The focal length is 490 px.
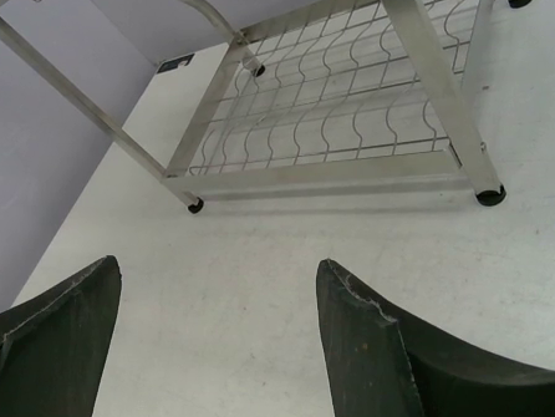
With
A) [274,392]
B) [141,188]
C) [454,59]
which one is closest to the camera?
[274,392]

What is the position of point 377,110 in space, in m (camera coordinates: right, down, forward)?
(0.116, -0.115, 0.584)

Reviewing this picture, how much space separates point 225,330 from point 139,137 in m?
0.516

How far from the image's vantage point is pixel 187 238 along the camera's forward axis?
0.652m

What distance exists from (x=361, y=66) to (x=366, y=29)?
0.074 metres

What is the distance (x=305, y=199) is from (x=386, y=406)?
1.609ft

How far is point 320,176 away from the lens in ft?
1.616

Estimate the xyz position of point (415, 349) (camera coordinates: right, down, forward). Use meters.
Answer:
(0.022, 0.023, 0.080)

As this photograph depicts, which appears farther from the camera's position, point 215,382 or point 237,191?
point 237,191

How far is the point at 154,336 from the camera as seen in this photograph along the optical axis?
575mm

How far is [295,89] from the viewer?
70.7 centimetres

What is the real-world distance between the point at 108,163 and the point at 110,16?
0.333 m

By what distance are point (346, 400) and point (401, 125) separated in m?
0.478

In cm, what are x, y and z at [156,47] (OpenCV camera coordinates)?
(-26.7, -35.2, 105.2)

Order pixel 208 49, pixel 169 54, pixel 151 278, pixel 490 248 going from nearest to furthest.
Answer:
pixel 490 248
pixel 151 278
pixel 208 49
pixel 169 54

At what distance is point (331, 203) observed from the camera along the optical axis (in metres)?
0.543

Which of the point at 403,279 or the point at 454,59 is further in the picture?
the point at 454,59

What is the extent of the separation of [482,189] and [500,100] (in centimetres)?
11.8

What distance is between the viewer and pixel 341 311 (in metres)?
0.113

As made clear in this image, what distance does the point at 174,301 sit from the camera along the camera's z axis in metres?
0.592

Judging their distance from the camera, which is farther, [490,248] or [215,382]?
[215,382]

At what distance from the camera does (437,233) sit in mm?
450

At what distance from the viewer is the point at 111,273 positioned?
13.3 centimetres
